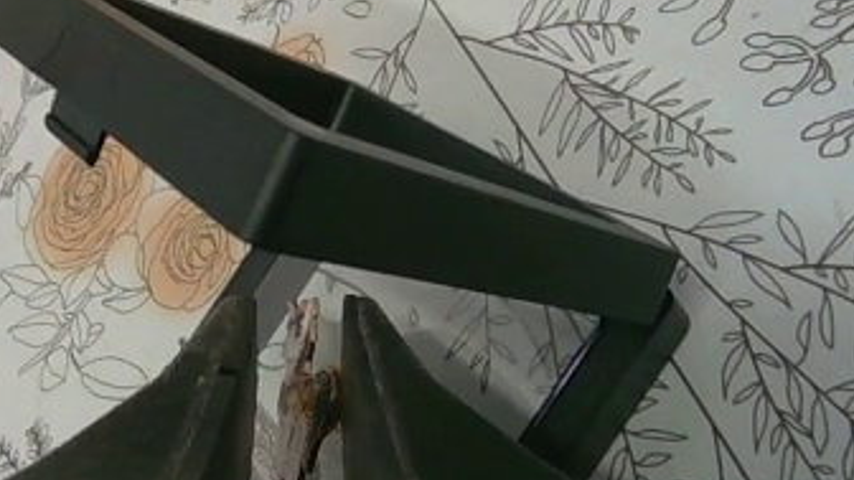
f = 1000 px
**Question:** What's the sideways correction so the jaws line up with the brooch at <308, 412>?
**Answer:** 0.2 centimeters to the right

